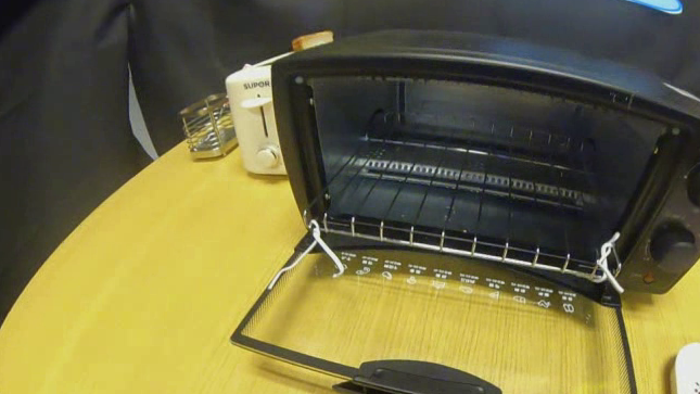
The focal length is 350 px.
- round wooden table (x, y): (x=166, y=313)
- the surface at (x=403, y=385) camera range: 16.6 cm
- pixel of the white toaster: (x=254, y=122)
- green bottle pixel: green bottle not visible
